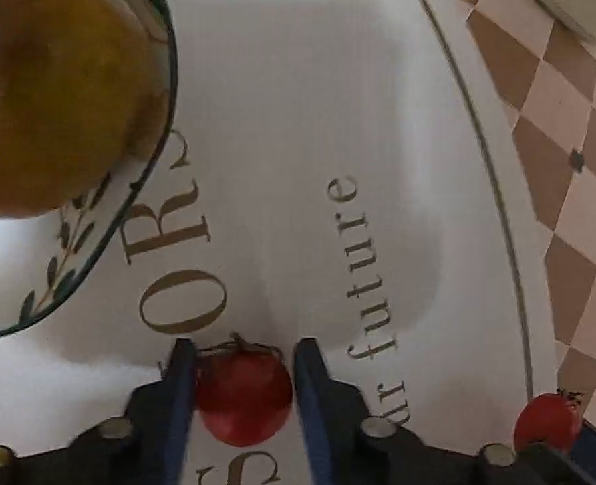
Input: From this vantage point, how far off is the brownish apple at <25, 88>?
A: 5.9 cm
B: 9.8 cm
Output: A
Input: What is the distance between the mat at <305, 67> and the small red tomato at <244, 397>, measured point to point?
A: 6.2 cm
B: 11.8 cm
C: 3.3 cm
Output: B
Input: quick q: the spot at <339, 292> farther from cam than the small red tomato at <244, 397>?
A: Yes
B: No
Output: A
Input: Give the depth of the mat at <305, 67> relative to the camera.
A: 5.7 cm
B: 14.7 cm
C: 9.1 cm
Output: B
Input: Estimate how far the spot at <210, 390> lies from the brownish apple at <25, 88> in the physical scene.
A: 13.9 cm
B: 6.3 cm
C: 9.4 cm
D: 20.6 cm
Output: C
